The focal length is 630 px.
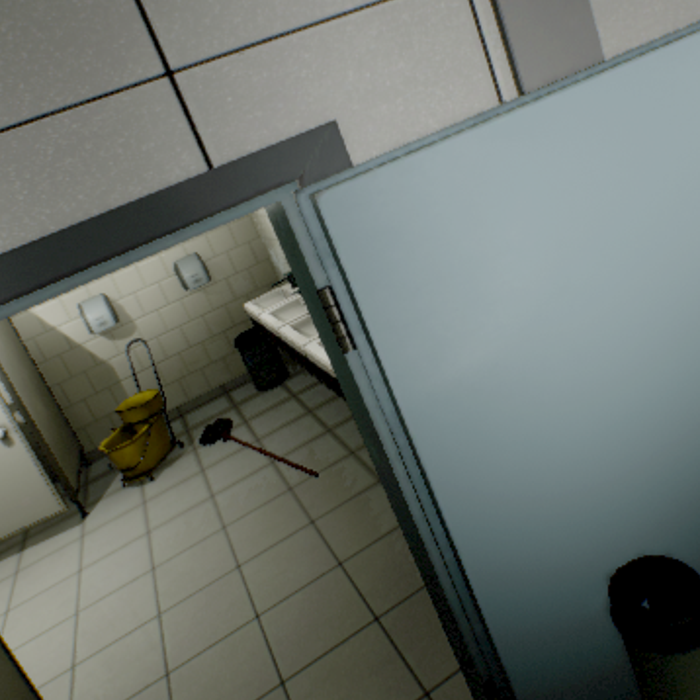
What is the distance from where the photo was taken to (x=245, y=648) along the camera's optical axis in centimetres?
327

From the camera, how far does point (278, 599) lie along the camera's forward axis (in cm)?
350

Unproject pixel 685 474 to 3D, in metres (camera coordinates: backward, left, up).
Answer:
(-1.98, -1.04, -0.37)

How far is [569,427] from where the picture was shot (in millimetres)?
1810

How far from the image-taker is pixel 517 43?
5.31ft

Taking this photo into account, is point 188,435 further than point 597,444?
Yes

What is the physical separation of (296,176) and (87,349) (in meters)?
5.26

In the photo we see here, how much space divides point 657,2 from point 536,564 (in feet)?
5.63

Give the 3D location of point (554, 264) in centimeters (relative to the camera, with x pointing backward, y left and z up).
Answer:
(-167, -55, 24)

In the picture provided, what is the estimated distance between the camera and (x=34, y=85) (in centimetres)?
127

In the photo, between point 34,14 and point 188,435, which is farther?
point 188,435

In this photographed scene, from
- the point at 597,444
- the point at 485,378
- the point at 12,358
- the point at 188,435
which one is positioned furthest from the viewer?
the point at 188,435

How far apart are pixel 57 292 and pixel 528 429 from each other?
49.5 inches

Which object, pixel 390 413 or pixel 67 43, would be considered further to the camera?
pixel 390 413

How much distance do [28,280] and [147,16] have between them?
63 cm

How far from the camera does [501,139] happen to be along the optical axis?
154cm

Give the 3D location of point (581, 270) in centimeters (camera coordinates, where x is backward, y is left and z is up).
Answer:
(-170, -64, 23)

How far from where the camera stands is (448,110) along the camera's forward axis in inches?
63.7

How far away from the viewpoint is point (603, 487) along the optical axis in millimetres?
1898

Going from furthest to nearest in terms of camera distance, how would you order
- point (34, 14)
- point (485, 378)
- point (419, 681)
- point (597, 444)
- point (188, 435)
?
point (188, 435)
point (419, 681)
point (597, 444)
point (485, 378)
point (34, 14)

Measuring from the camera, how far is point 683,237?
1766 millimetres

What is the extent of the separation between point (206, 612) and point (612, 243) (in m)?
3.00

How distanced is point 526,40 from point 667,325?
0.91 metres
